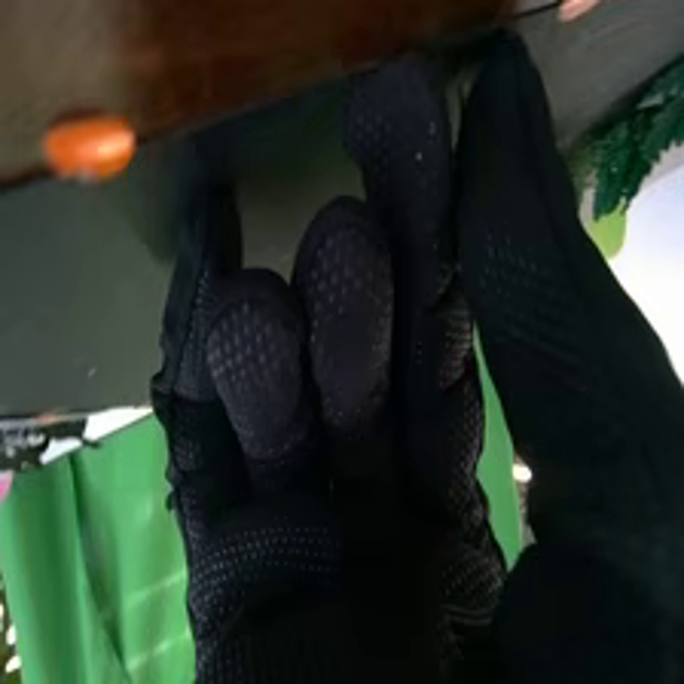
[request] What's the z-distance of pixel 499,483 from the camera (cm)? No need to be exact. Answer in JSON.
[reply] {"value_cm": 147}
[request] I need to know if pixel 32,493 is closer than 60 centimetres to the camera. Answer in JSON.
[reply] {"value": false}
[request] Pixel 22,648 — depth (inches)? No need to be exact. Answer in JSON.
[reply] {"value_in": 48}
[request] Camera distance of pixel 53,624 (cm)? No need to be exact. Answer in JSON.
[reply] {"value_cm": 124}
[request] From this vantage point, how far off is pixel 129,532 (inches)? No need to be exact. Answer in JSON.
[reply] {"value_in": 50}
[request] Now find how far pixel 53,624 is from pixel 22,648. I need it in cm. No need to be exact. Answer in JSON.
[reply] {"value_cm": 9}
